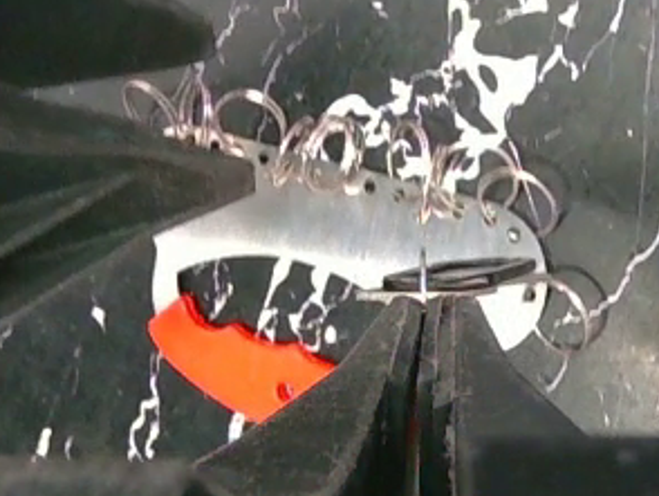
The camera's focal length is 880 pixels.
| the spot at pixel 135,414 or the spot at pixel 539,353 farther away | the spot at pixel 135,414 |
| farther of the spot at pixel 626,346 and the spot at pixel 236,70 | the spot at pixel 236,70 |
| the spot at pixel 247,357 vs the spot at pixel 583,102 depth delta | 6.6 cm |
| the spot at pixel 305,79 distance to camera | 27.9 cm |
